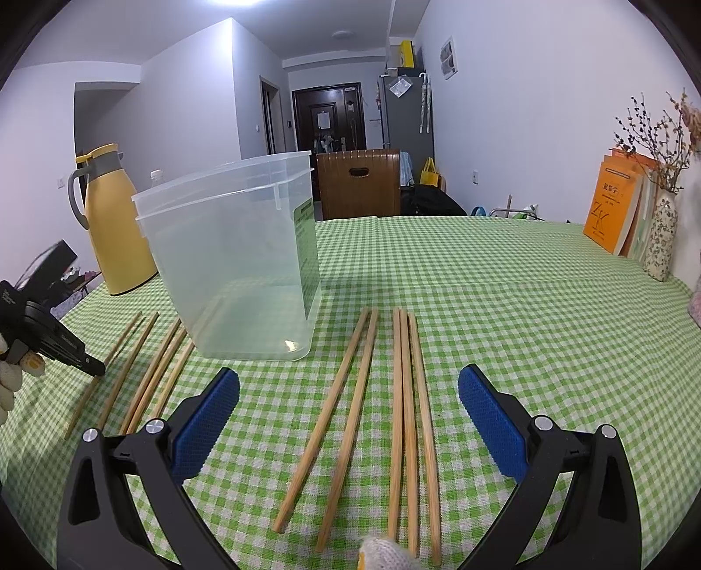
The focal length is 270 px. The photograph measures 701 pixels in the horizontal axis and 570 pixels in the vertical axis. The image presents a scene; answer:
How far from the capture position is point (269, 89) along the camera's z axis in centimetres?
298.5

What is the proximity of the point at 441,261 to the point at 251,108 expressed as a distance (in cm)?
315.8

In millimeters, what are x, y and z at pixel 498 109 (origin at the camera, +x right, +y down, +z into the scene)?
(837, -1014, 1087)

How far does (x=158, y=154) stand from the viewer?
2277mm

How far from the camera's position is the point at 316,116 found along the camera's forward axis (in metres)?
3.961

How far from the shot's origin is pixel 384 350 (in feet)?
0.816

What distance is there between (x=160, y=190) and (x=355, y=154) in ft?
3.858

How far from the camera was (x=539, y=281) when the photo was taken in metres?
0.319

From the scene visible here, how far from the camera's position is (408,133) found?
2.581m

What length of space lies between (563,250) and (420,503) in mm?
540

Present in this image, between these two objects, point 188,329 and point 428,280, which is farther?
point 428,280

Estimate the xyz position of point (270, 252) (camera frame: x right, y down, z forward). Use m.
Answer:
(-0.058, -0.028, 0.191)

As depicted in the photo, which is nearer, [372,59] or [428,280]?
[428,280]

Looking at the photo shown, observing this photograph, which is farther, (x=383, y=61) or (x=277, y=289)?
(x=383, y=61)

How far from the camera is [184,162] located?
7.679ft

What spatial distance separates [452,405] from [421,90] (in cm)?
318.2

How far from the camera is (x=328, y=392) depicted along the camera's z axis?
0.693ft

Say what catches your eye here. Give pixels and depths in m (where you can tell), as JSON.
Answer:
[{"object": "grey fridge", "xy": [405, 114], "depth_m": 2.470}, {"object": "green-and-white checked cloth", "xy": [482, 280], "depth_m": 0.344}, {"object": "yellow thermos jug", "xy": [111, 219]}, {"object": "dark door", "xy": [327, 116], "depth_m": 3.956}, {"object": "wooden chair", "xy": [358, 183], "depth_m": 1.206}]
